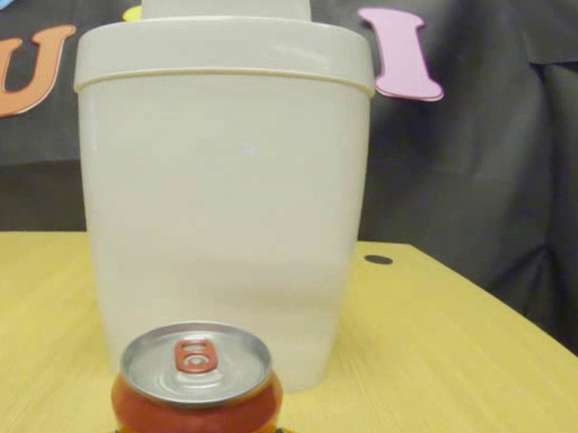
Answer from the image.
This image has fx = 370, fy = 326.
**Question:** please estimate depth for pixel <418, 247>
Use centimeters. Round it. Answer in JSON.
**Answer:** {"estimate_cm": 82}

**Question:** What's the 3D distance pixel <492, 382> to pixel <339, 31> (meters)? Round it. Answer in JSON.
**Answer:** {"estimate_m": 0.36}

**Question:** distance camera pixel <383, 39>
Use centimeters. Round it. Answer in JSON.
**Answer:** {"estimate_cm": 73}

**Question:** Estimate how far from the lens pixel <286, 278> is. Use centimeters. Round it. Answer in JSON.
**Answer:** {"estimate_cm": 23}

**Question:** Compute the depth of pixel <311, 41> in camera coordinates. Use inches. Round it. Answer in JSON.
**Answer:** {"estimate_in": 8}

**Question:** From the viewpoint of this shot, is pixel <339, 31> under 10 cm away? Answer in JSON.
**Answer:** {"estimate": false}

